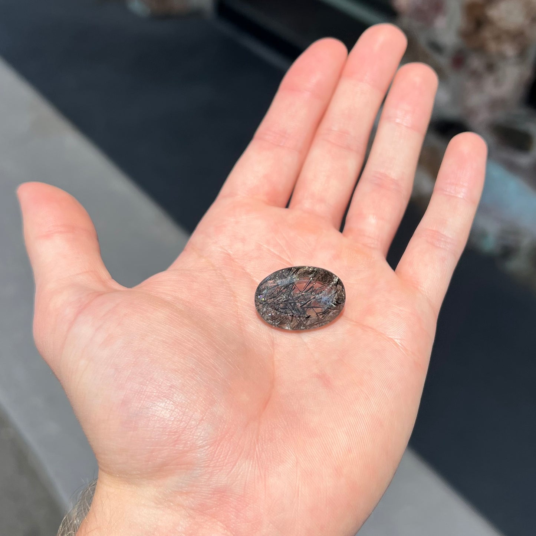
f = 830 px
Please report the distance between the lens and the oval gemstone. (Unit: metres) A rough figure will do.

0.28

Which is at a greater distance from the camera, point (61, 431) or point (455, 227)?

point (61, 431)

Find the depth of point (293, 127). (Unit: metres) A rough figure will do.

0.32

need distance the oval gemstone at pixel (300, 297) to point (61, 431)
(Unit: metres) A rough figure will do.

0.13

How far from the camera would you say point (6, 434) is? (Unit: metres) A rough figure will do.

0.34

